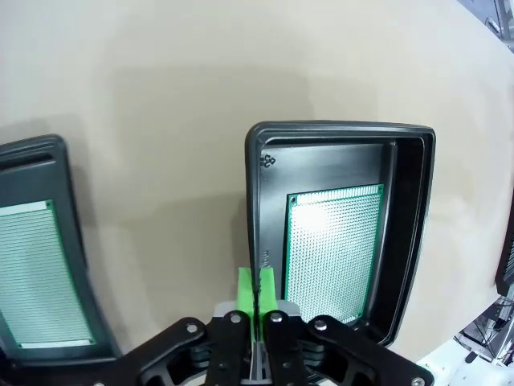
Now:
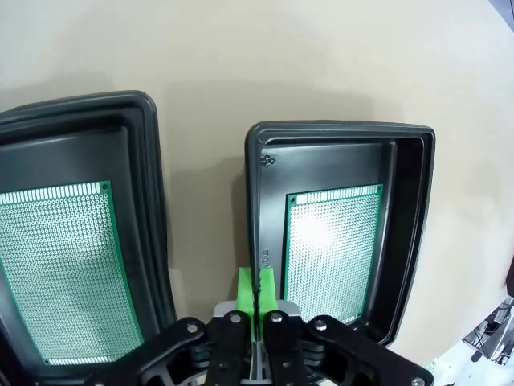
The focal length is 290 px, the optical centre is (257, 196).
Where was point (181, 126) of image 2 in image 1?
[99, 155]
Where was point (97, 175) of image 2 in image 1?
[38, 196]
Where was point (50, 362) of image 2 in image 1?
[23, 345]
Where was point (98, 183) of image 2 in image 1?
[41, 202]
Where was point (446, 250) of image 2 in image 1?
hidden
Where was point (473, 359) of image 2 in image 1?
[467, 360]
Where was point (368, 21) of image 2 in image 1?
[275, 35]
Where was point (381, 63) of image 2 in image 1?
[291, 74]
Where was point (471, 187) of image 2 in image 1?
hidden
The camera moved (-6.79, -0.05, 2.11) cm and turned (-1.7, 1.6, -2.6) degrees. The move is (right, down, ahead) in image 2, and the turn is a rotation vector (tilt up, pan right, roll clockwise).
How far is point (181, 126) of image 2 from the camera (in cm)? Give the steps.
Same point in image 1: (99, 155)
Lens distortion: too large to triangulate
Estimated depth ≈ 14.6 cm
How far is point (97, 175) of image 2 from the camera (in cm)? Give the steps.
Same point in image 1: (38, 196)
Lens distortion: too large to triangulate
Estimated depth ≈ 13.2 cm
